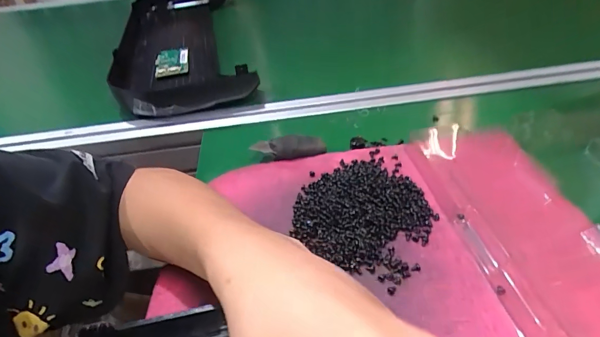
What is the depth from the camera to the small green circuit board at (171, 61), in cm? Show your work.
Edge pixels: (154, 63), (188, 63)
True size across the line of sight ≈ 5.4 cm
Apparent size = 188 - 154 = 34 px
Focal length ≈ 390 px
Depth = focal length × true size / apparent size = 390 × 5.4 / 34 = 61.9 cm
